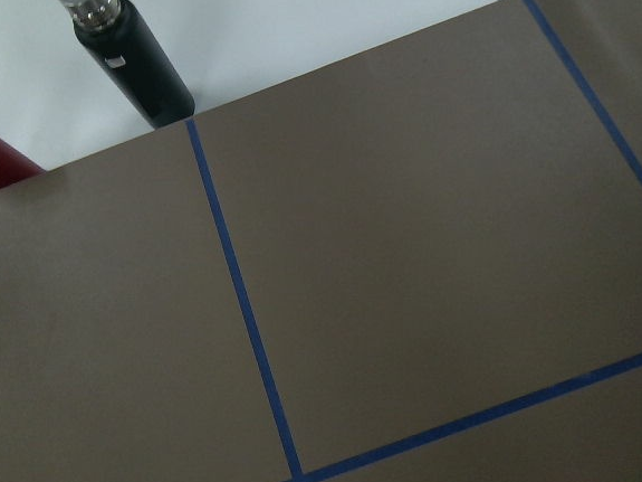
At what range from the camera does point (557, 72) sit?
545 millimetres

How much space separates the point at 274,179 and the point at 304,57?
241 mm

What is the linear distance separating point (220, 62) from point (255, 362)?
1.431 ft

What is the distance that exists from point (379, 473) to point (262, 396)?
0.123 metres

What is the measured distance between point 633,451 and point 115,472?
0.452 metres

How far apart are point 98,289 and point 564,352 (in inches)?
17.79

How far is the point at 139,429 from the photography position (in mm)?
481

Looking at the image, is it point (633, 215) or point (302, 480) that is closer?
point (302, 480)

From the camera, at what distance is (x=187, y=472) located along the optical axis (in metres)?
0.465

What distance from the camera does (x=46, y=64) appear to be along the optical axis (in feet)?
2.431

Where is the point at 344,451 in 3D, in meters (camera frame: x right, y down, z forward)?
(0.021, 0.185, 0.455)

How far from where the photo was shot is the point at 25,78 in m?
0.737

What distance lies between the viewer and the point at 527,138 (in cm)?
52.6

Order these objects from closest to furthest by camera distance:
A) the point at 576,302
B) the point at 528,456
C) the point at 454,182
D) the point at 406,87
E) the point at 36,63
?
the point at 528,456
the point at 576,302
the point at 454,182
the point at 406,87
the point at 36,63

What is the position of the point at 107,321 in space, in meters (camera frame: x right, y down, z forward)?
(-0.215, 0.081, 0.519)

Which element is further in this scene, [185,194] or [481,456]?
[185,194]

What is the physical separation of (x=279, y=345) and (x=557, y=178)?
0.313 meters

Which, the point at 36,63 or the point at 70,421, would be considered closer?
the point at 70,421

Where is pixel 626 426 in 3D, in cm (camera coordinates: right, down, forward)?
(25.6, 15.5, 43.4)

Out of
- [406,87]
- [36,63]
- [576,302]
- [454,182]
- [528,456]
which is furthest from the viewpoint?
[36,63]

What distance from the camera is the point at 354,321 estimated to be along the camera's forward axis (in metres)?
0.490

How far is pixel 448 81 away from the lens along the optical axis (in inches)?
21.95

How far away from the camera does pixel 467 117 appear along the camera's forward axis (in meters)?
0.541
